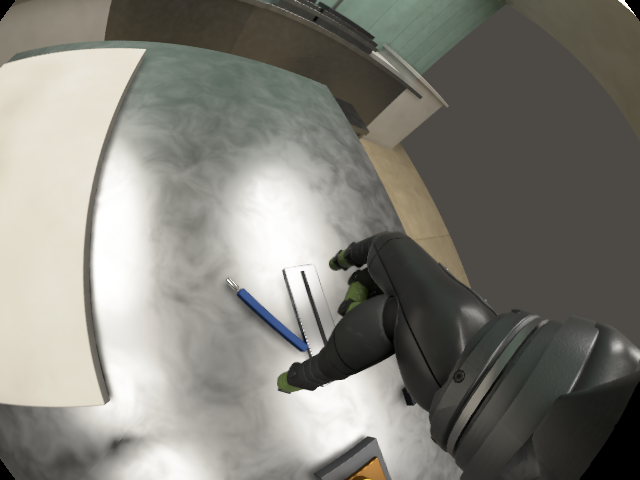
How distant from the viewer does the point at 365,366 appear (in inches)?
3.88

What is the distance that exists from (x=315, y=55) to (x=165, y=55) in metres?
1.645

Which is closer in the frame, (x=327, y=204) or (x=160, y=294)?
(x=160, y=294)

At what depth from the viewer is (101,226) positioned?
0.592 ft

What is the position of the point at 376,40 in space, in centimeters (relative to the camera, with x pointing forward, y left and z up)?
(209.9, -70.2, 248.0)

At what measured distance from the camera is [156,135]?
264 mm

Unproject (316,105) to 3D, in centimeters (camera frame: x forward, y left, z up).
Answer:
(57.2, 1.0, 37.1)

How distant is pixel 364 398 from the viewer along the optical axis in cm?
27.6

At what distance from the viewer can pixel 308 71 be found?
1660 millimetres

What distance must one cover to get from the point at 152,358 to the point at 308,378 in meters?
0.168

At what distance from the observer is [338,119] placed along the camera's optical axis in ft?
1.978

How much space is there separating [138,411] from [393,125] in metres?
3.251

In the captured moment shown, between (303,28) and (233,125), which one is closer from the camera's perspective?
(233,125)

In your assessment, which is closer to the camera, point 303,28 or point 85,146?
point 85,146

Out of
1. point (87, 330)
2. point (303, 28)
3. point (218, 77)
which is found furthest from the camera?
point (303, 28)

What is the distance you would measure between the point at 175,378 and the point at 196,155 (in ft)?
0.952

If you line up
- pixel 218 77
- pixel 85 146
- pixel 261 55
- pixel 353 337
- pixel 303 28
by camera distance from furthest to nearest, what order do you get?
pixel 261 55, pixel 303 28, pixel 218 77, pixel 85 146, pixel 353 337

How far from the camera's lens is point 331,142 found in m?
0.516

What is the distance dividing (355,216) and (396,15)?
9.996 ft

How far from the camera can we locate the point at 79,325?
0.119 m

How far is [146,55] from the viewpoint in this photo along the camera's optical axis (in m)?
0.304

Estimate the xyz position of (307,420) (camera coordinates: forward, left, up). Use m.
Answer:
(0.221, 0.015, -0.216)

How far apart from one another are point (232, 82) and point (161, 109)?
20.2 centimetres
